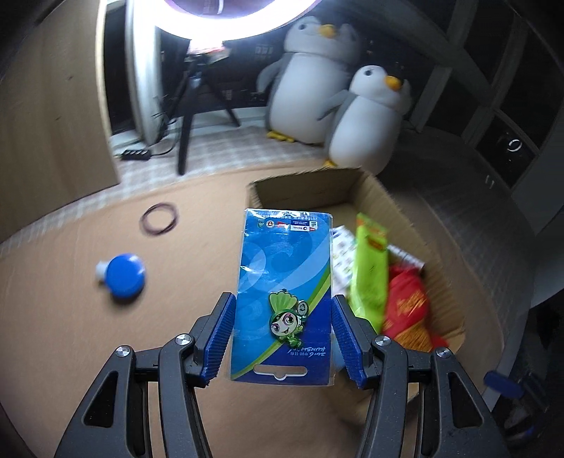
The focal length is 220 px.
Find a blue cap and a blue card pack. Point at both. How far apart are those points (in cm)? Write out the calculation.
Blue cap: pixel (126, 269), depth ≈ 18.5 cm
Blue card pack: pixel (282, 312), depth ≈ 10.9 cm
Difference in the image plane ≈ 16.7 cm
Depth difference = 18.5 - 10.9 = 7.6 cm
Total distance = sqrt(difference in the image plane^2 + depth difference^2) = sqrt(16.7^2 + 7.6^2) = 18.3 cm
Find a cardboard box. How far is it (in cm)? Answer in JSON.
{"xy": [341, 193], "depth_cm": 29.9}
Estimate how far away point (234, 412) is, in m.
0.15
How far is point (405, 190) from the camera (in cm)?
38.3
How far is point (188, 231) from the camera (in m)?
0.25
